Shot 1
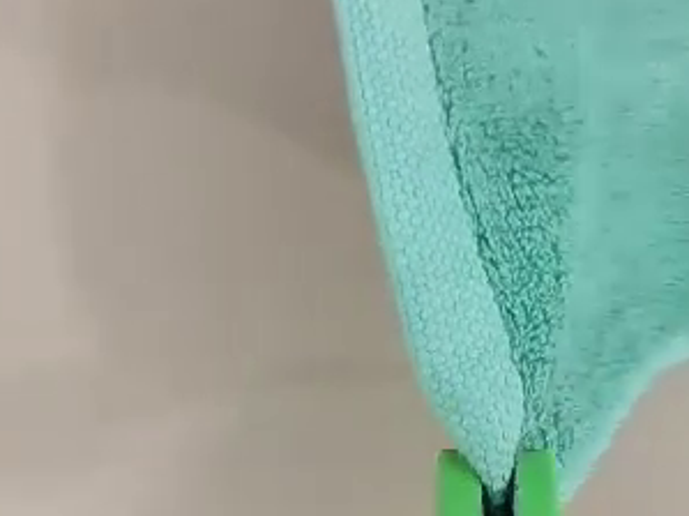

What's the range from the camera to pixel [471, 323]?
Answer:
5.2 in
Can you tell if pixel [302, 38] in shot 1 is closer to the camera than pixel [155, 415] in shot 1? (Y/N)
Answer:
Y
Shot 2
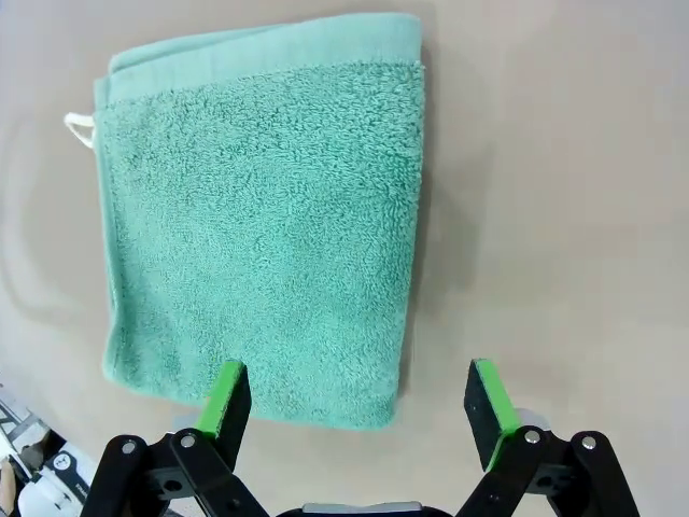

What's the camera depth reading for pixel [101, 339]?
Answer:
10.6 in
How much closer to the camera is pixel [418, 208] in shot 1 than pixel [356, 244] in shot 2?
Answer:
1.1 in
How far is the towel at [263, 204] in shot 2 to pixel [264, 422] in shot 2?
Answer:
5.8 in
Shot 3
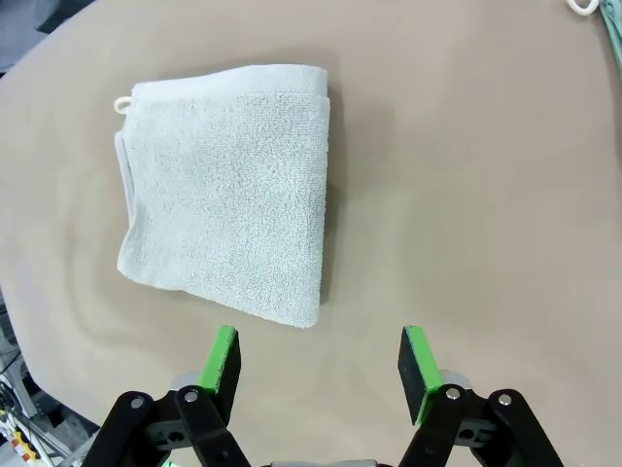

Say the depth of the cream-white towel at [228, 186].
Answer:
9.4 in
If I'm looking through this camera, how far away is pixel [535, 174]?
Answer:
7.5 in
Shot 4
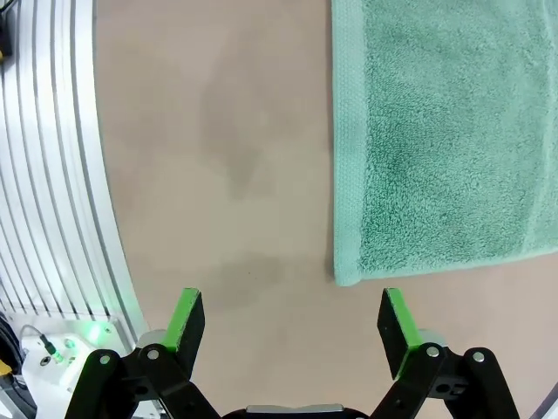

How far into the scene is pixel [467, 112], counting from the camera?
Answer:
6.7 in
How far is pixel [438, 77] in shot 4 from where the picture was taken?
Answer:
6.4 in
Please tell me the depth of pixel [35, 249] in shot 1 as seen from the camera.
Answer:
9.7 in
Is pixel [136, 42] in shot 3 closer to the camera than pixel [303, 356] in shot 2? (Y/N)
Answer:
N
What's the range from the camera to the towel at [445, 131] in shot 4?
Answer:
6.9 in
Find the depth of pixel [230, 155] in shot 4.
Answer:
6.9 in
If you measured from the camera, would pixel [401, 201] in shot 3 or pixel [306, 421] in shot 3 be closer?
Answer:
pixel [401, 201] in shot 3
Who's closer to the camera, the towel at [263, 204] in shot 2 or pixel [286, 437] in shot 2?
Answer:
the towel at [263, 204] in shot 2
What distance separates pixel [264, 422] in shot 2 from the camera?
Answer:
9.5 in
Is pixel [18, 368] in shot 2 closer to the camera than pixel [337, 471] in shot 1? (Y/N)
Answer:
N
